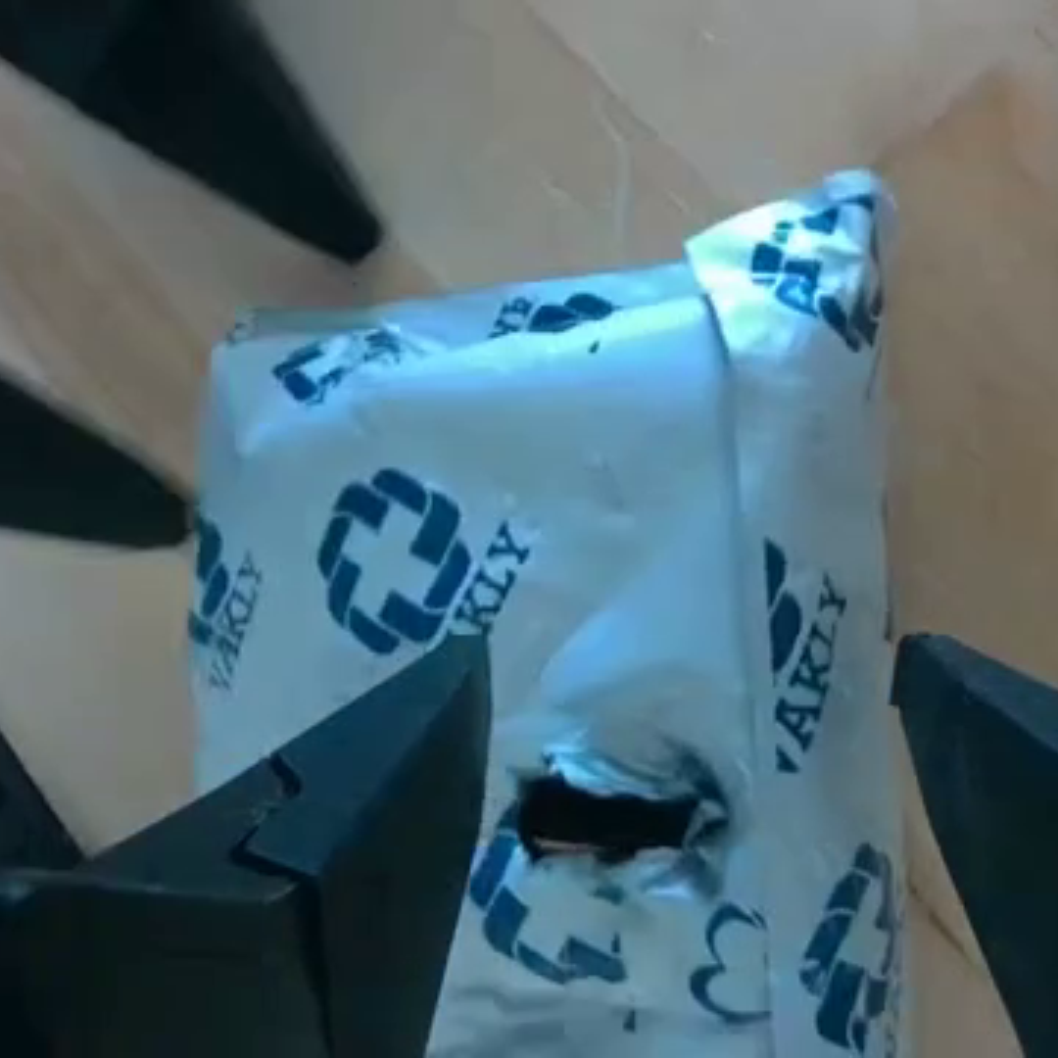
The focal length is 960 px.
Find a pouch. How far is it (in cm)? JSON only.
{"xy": [548, 504], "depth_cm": 12.4}
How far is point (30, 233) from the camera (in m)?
0.206
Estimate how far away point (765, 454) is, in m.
0.115
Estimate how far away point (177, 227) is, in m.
0.194
